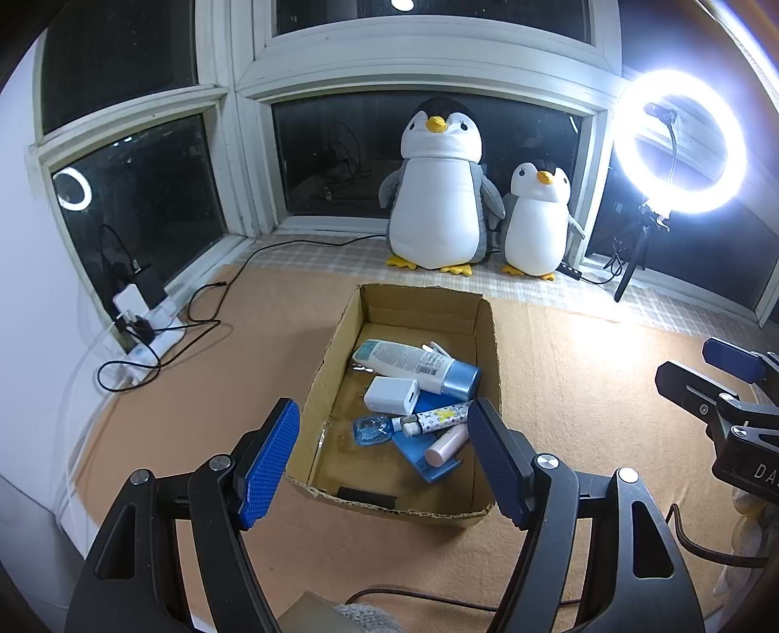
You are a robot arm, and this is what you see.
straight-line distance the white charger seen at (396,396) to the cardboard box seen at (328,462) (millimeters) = 94
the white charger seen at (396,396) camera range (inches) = 11
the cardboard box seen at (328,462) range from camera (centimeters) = 27
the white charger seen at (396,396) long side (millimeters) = 54
